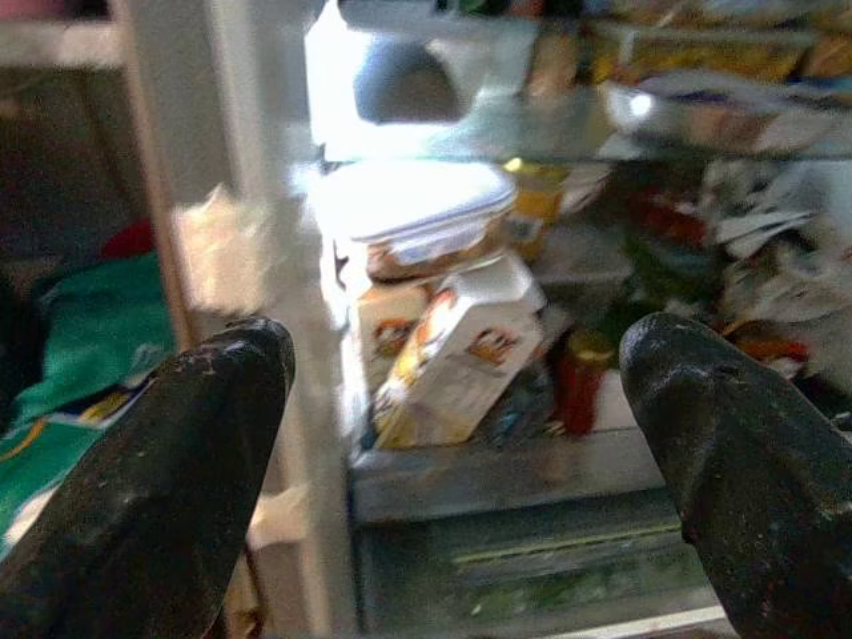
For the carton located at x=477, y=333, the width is 9.0 cm.
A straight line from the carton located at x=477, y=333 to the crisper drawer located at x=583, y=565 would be 26.7 cm long.
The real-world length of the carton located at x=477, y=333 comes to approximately 18.4 cm.
